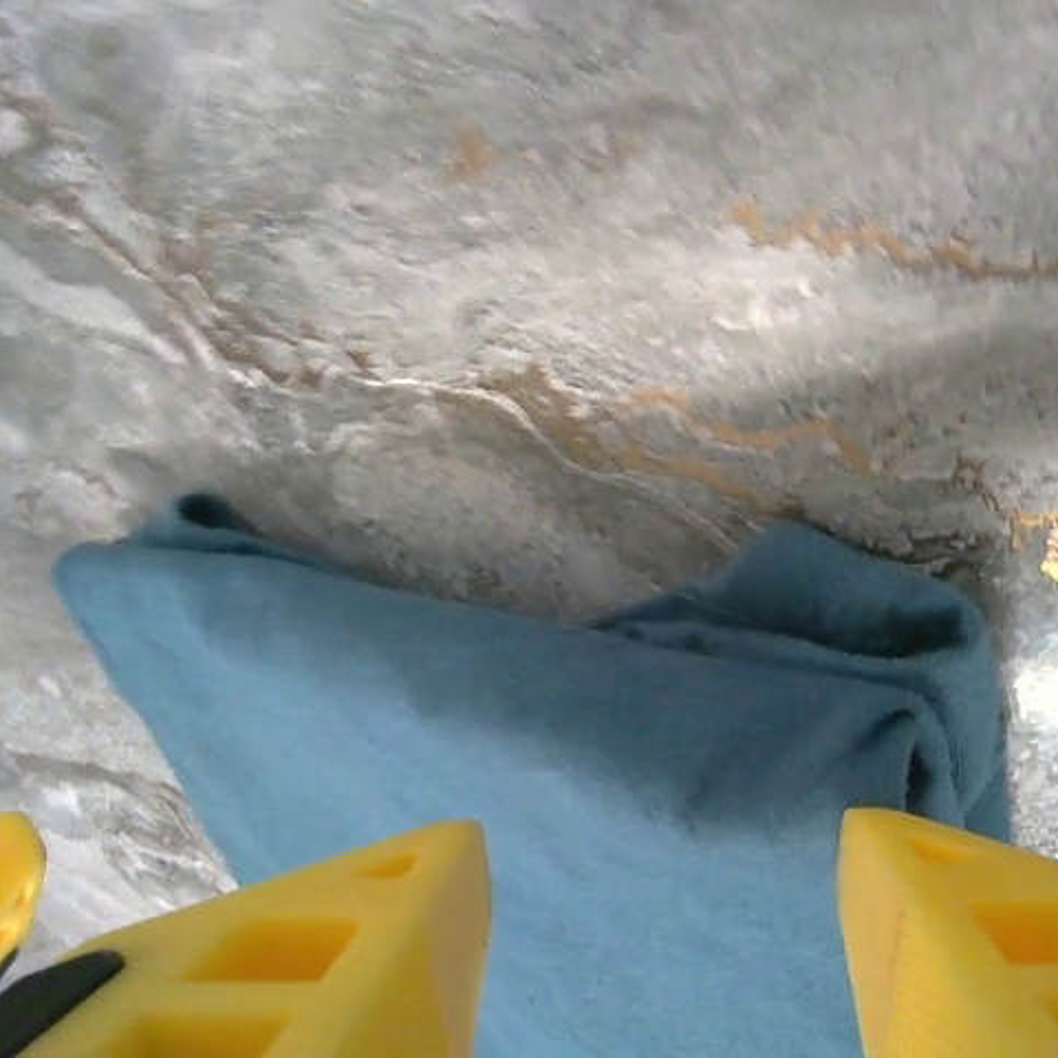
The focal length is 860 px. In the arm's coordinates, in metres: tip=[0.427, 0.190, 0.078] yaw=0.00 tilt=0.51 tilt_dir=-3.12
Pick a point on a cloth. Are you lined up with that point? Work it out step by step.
Cloth: at (657, 761)
Going straight down, the gripper lands at: (770, 702)
Error right in the picture ≈ -0.014 m
Error up in the picture ≈ -0.009 m
Picture right, in the arm's axes = (cos(yaw), sin(yaw)) = (cos(0.00), sin(0.00)) = (1.000, 0.000)
Picture up, in the arm's axes = (-sin(yaw), cos(yaw)) = (0.000, 1.000)
Move = error right * picture right + error up * picture up = -0.014 * (1.000, 0.000) + (-0.009) * (0.000, 1.000) = (-0.014, -0.009) m
New position = tip + move = (0.427, 0.190) + (-0.014, -0.009) = (0.413, 0.181) m
Distance to move = sqrt((-0.014)^2 + (-0.009)^2) = 0.017 m
Lined up (within 0.02 m)? 0.017 < 0.02, so yes
